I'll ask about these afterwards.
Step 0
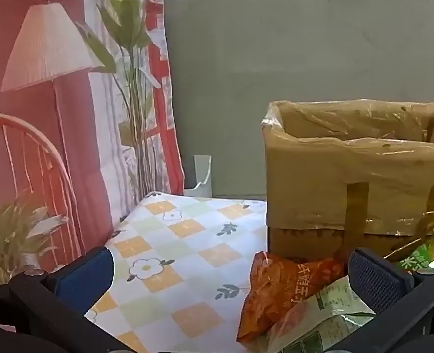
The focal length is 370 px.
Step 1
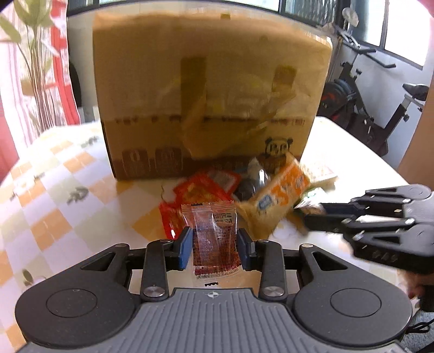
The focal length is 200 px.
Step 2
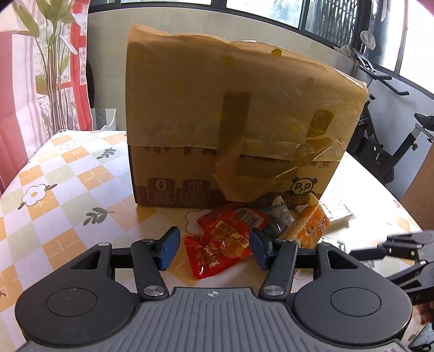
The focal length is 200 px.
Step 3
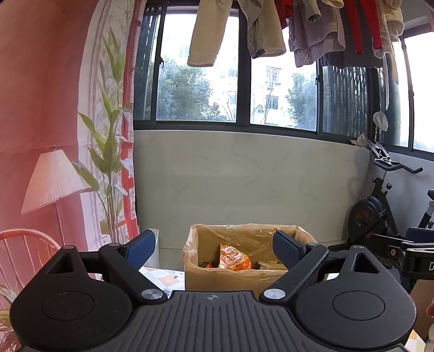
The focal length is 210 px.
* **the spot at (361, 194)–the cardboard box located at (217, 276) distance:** 2.105 m
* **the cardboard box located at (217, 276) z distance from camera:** 0.347 m
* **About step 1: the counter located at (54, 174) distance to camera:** 0.283 m
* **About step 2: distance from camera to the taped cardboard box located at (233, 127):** 0.213 m
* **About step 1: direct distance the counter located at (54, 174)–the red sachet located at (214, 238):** 0.321 m
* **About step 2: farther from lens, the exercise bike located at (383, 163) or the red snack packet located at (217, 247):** the exercise bike
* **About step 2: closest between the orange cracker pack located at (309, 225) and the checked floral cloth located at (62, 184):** the orange cracker pack
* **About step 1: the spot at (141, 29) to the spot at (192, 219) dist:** 0.195 m
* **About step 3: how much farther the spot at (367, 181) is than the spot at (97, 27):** 1.306 m
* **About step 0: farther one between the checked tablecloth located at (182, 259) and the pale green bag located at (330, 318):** the checked tablecloth
